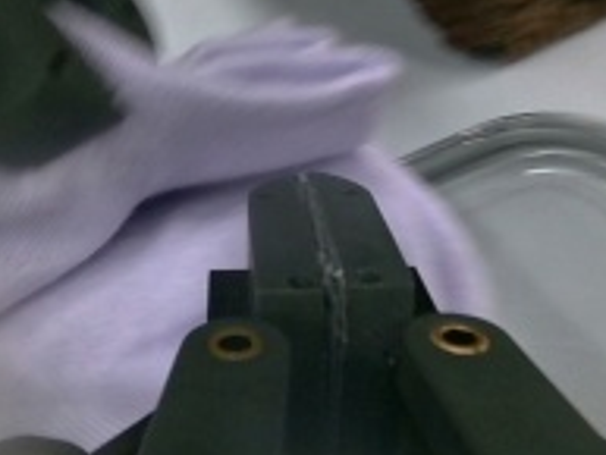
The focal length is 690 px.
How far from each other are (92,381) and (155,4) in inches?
4.40

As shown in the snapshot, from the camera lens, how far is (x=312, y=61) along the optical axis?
0.104 meters

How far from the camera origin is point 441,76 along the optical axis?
15.4 cm

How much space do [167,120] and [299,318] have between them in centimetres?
4.1

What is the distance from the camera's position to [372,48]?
0.520ft

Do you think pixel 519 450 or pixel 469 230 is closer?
pixel 519 450

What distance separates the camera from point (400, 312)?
6.9cm

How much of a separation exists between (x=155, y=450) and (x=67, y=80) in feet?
0.168

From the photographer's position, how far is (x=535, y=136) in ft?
0.470

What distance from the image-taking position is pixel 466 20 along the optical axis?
143 millimetres

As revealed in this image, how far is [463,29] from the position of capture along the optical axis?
14.6 cm

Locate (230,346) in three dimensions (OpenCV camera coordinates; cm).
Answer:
(-0.7, 1.1, 6.3)

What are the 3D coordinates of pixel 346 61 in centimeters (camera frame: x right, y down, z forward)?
(0.7, -2.6, 10.4)

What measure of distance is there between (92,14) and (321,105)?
35 millimetres

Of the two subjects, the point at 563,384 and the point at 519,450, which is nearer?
the point at 519,450

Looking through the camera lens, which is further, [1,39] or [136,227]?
[136,227]

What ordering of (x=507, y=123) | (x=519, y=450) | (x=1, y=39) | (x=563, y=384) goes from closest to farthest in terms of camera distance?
(x=519, y=450) < (x=1, y=39) < (x=563, y=384) < (x=507, y=123)

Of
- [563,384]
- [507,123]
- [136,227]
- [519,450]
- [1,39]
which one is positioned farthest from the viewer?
[507,123]

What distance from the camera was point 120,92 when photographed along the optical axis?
0.299 feet

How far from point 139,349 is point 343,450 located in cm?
3.3

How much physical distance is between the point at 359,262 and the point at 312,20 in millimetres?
106

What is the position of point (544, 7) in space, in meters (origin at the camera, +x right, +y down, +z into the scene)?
(0.049, -0.045, 0.142)

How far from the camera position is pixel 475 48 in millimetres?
151
